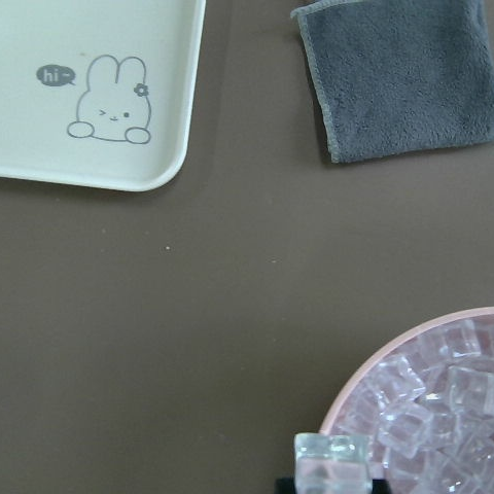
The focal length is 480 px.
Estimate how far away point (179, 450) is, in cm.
32.2
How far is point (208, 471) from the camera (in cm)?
32.1
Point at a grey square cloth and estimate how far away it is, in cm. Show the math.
Location: (403, 71)
Endpoints: (312, 84), (492, 59)
Span in the image = √((492 − 312)² + (84 − 59)²) = 182 px
Physical span ≈ 12.3 cm
Depth = focal length × physical span / span in the image = 480 × 12.3 / 182 = 32.4 cm
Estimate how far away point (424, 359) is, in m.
0.26
